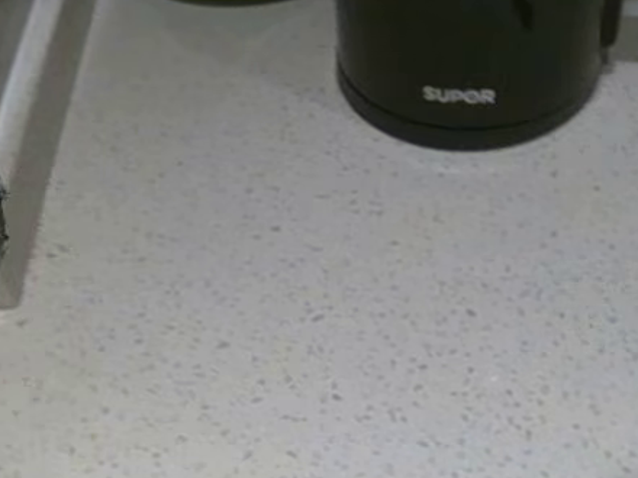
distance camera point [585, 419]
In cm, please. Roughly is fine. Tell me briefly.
The camera is separated from point [585, 419] by 38 cm.
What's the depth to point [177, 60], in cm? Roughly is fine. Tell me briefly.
Point [177, 60] is at a depth of 54 cm.
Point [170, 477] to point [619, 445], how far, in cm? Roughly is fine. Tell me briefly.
The actual distance between point [170, 477] and point [619, 445] is close to 18 cm.
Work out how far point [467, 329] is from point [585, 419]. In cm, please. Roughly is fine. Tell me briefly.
Point [585, 419] lies at a distance from point [467, 329] of about 6 cm.
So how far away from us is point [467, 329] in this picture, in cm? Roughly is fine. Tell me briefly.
The range from the camera to point [467, 329] is 41 cm.
